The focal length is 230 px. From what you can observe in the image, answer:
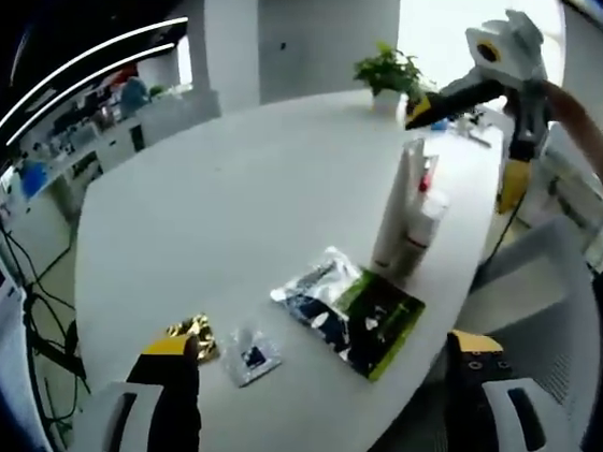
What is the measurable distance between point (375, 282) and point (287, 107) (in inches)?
40.52

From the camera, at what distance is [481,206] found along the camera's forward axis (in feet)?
1.301

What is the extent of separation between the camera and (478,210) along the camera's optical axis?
385 millimetres

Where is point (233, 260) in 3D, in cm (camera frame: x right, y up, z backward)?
(-9.9, -4.9, -32.0)

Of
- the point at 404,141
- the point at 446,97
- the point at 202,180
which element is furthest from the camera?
the point at 404,141

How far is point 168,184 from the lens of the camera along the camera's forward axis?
519 millimetres

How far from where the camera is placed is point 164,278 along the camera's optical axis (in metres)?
0.297

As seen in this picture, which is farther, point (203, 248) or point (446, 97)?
point (203, 248)

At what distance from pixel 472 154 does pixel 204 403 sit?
3.222 feet

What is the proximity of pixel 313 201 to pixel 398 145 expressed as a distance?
15.95 inches

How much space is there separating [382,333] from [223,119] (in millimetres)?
1086

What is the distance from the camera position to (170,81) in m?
2.973

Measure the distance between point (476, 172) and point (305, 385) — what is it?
27.68 inches

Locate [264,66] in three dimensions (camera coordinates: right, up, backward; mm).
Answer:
(-531, 2208, -2543)

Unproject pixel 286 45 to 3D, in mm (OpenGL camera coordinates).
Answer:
(-232, 2336, -2253)

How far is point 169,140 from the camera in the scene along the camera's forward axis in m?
0.837

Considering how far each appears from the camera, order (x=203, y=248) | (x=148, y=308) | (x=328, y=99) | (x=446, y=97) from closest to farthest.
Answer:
(x=446, y=97), (x=148, y=308), (x=203, y=248), (x=328, y=99)

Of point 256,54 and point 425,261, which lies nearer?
point 425,261

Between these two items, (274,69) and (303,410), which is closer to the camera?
(303,410)

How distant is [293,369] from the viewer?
0.203 metres

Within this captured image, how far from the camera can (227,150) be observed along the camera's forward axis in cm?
63.7

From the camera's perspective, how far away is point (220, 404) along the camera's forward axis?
6.75 inches

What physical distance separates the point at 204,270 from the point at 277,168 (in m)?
0.307
